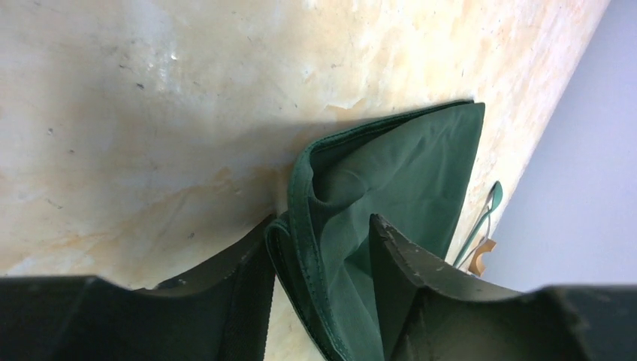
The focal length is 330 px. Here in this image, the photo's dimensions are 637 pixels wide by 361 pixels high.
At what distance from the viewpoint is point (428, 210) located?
0.883ft

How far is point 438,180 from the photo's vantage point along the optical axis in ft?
0.864

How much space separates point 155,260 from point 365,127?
0.375ft

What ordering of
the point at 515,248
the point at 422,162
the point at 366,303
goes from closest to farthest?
the point at 366,303 < the point at 422,162 < the point at 515,248

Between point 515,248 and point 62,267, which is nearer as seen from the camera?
point 62,267

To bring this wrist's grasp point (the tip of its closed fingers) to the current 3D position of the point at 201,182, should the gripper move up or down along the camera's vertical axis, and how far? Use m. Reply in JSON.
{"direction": "up", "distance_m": 0.019}

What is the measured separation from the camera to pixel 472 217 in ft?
1.545

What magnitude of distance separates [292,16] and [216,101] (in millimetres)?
41

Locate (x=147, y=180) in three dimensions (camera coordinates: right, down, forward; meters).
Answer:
(-0.055, 0.000, 0.100)

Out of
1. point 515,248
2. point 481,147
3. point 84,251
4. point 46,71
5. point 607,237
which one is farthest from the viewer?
point 515,248

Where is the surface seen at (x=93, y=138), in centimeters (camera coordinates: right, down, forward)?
(-6.1, -1.1, 8.5)

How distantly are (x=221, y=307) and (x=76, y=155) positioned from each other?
0.060m

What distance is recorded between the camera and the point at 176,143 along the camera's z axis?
102mm

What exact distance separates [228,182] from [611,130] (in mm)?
778

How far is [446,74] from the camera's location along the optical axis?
0.221 meters

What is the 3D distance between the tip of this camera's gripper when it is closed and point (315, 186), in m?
0.017

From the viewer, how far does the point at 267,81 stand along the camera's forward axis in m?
0.118

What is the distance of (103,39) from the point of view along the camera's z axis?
7.8 cm

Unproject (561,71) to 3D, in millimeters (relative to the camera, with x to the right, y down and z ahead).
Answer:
(383, -176, 517)

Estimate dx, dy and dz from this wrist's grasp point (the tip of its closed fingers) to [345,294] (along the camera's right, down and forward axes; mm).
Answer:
(12, 45, 35)

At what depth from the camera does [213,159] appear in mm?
115

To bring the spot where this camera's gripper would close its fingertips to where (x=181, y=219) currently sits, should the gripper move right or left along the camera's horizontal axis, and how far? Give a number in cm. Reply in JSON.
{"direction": "left", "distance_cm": 5.1}

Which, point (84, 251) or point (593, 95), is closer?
point (84, 251)

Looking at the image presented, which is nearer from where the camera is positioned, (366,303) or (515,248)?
(366,303)

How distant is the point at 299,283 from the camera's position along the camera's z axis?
0.133 meters
